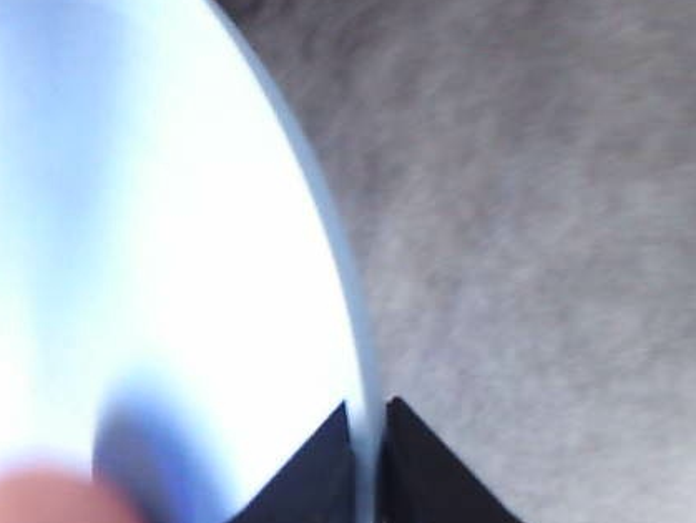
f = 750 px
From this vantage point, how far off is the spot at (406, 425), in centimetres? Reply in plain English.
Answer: Seen from the camera, the spot at (406, 425) lies at a depth of 11.2 cm.
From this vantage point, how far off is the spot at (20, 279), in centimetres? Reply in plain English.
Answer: Seen from the camera, the spot at (20, 279) lies at a depth of 19.1 cm.
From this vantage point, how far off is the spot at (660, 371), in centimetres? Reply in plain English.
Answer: Seen from the camera, the spot at (660, 371) lies at a depth of 19.7 cm.
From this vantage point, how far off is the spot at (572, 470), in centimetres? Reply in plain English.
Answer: Seen from the camera, the spot at (572, 470) lies at a depth of 21.4 cm.
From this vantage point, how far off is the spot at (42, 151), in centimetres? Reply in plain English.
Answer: Seen from the camera, the spot at (42, 151) lies at a depth of 17.5 cm.
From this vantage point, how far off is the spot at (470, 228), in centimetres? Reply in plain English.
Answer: Seen from the camera, the spot at (470, 228) lies at a depth of 22.7 cm.
